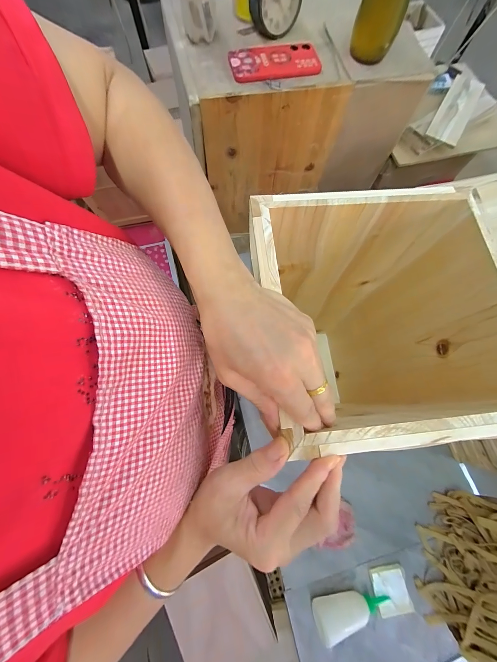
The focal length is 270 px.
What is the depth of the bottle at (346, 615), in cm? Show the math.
Endpoints: (312, 600), (389, 600)
Actual size ≈ 15.0 cm
Apparent size = 389 - 312 = 77 px
Depth = focal length * actual size / apparent size = 270 * 15.0 / 77 = 52.6 cm
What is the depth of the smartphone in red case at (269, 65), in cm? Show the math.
Endpoints: (230, 67), (318, 57)
Actual size ≈ 16.5 cm
Apparent size = sqrt((318 - 230)^2 + (67 - 57)^2) = 89 px
Depth = focal length * actual size / apparent size = 270 * 16.5 / 89 = 50.1 cm
